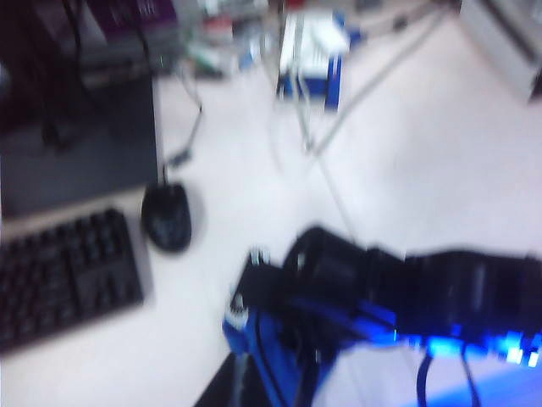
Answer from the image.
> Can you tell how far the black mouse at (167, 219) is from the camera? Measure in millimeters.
In this image, the depth of the black mouse at (167, 219) is roughly 498 mm.
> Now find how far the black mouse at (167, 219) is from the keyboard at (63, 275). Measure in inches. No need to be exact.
The distance from the keyboard at (63, 275) to the black mouse at (167, 219) is 5 in.
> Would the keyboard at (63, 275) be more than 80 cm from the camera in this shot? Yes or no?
no
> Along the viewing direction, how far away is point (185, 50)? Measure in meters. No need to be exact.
The camera is separated from point (185, 50) by 0.64 m.
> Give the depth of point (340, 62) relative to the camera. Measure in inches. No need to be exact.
Point (340, 62) appears at a camera distance of 24 in.
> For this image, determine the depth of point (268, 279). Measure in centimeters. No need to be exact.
Point (268, 279) has a depth from the camera of 36 cm.
